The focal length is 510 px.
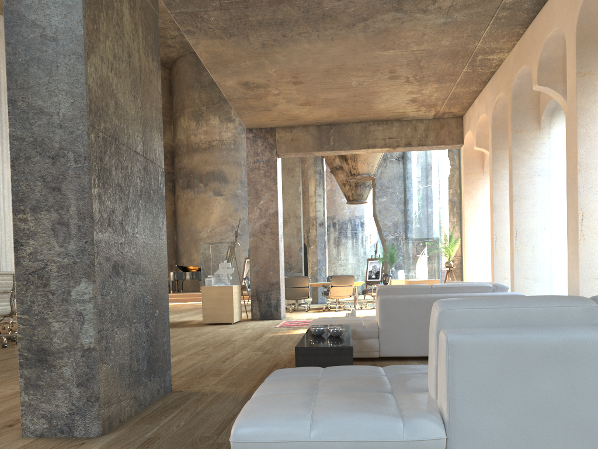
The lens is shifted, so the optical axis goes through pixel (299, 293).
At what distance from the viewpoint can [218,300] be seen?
9.53 m

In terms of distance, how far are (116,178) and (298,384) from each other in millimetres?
1720

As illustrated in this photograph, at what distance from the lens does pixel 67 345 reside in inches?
106

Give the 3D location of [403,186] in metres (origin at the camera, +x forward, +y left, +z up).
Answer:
(16.39, -3.35, 3.42)

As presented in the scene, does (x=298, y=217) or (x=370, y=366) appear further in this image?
(x=298, y=217)

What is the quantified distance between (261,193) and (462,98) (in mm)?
4093

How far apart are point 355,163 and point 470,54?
7305mm

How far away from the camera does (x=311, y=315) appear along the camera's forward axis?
1138 centimetres

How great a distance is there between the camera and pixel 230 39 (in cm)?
648

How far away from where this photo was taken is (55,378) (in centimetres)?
272

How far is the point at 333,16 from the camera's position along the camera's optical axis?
19.6 feet

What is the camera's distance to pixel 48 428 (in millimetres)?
2729

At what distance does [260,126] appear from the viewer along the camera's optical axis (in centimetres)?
1017

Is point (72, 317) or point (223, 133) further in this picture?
point (223, 133)

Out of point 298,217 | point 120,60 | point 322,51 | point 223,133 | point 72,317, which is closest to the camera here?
point 72,317

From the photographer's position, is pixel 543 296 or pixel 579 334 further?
pixel 543 296

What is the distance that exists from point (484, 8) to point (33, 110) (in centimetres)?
530

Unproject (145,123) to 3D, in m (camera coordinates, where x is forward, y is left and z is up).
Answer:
(3.43, 1.03, 1.14)

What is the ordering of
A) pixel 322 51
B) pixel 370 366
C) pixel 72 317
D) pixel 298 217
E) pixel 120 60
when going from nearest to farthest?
pixel 370 366 < pixel 72 317 < pixel 120 60 < pixel 322 51 < pixel 298 217

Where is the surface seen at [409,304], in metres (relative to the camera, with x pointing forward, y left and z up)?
(4.83, -1.04, -0.10)

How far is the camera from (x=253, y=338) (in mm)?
7173

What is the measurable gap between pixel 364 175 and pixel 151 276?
1179 centimetres

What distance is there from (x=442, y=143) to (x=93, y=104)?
333 inches
